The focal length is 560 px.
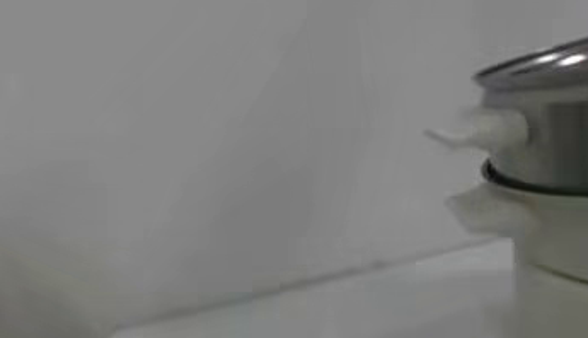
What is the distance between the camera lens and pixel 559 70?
0.352 metres

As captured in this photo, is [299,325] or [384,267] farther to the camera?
[384,267]

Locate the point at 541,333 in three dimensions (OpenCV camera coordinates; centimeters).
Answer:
(17.4, 11.8, 42.0)

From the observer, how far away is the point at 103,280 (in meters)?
0.694

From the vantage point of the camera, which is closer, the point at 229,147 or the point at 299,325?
the point at 299,325

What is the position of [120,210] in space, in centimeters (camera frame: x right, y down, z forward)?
(-22.1, 5.2, 68.6)

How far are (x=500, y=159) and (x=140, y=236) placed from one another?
442 millimetres

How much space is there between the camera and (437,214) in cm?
72.5

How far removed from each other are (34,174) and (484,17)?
1.862 ft

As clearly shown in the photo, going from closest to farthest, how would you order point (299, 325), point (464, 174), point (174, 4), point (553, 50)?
point (553, 50) < point (299, 325) < point (174, 4) < point (464, 174)

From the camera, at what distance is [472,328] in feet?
1.708

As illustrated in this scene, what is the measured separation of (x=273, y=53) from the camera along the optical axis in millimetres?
683

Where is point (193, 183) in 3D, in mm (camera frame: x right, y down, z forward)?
(-127, 18, 692)

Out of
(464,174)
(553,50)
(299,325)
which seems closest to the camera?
(553,50)

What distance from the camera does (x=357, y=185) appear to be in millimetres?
711

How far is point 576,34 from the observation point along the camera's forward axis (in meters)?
0.711

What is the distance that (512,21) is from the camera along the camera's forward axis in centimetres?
70.3

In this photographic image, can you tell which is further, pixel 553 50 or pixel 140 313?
pixel 140 313

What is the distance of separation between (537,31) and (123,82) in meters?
0.483

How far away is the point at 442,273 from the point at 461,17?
11.51 inches

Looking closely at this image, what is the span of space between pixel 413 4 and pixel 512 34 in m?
0.119

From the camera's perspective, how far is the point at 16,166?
668 millimetres

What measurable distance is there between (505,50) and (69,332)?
64.1 cm
